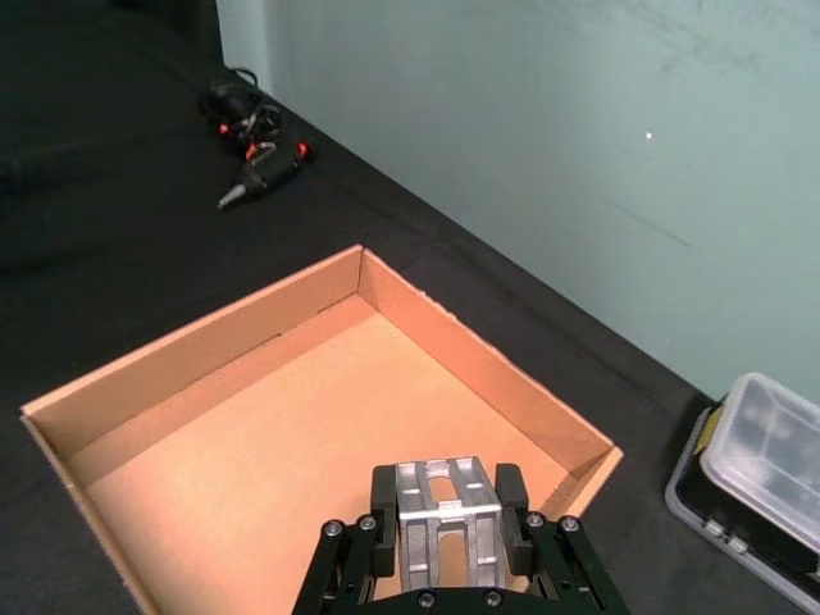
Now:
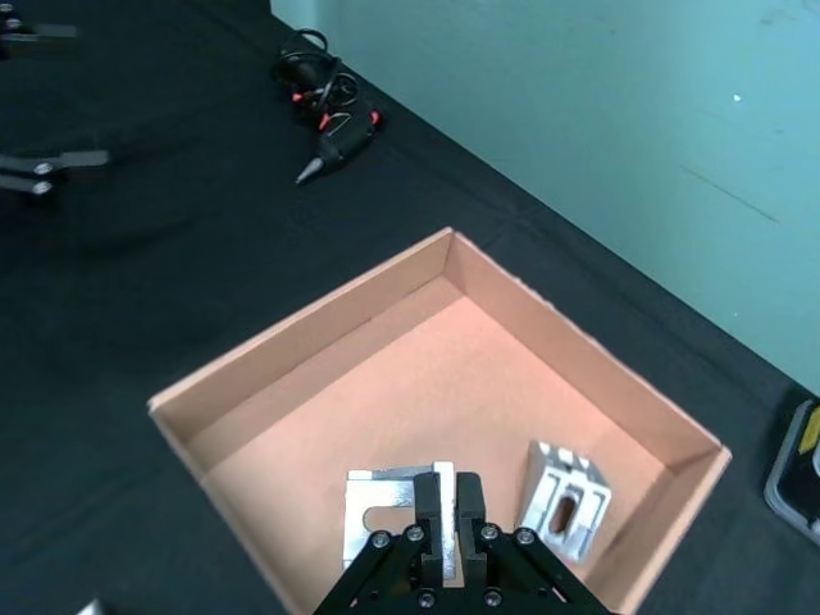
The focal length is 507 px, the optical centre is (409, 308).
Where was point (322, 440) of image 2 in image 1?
[215, 452]
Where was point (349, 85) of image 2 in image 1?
[274, 117]
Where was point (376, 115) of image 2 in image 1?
[303, 147]
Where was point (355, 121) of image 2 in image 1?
[281, 151]
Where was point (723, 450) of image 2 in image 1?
[614, 449]
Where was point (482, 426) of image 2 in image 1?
[384, 436]
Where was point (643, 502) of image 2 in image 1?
[545, 509]
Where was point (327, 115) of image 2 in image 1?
[253, 146]
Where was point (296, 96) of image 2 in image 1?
[223, 128]
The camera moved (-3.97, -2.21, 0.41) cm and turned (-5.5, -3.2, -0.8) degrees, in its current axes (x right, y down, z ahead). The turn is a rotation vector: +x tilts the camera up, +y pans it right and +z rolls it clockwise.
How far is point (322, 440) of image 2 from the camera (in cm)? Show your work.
In image 1: (215, 452)
Lens distortion: small
Without the rotation = (215, 452) rotated by (5.5, 3.2, 0.8) degrees = (249, 396)
Shift in x = 249 − 322 = -73 px
Pixels from centre = 249 − 409 = -160 px
Depth = (focal length × move right − pixels from centre × move ahead) ÷ shift = (507 × (-3.97) − (-160) × 0.41) ÷ (-73) = (-2012.79 − (-65.6)) ÷ (-73) = -1947.19 ÷ (-73) = 26.7 cm
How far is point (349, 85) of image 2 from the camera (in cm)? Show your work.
In image 1: (274, 117)
Lens distortion: small
Without the rotation = (274, 117) rotated by (5.5, 3.2, 0.8) degrees = (302, 60)
Shift in x = 302 − 349 = -47 px
Pixels from centre = 302 − 409 = -107 px
Depth = (focal length × move right − pixels from centre × move ahead) ÷ shift = (507 × (-3.97) − (-107) × 0.41) ÷ (-47) = (-2012.79 − (-43.87)) ÷ (-47) = -1968.92 ÷ (-47) = 41.9 cm
